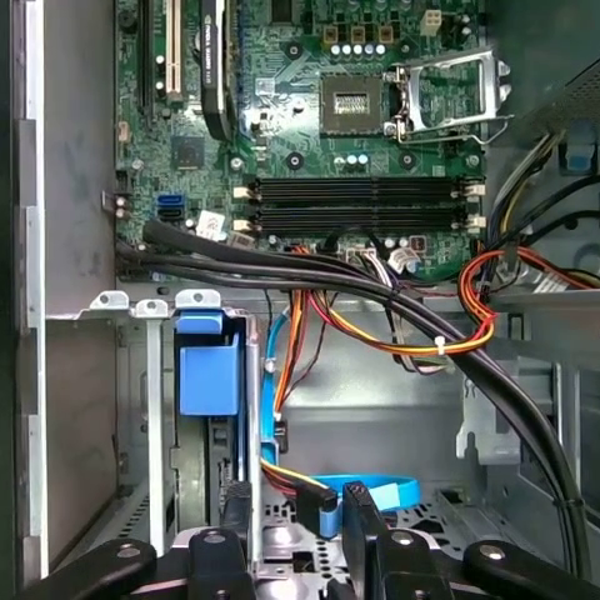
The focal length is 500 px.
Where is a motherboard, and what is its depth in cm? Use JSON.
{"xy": [260, 106], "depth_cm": 33.0}
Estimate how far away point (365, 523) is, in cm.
12.4
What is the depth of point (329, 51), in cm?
32.9
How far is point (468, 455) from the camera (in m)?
0.288
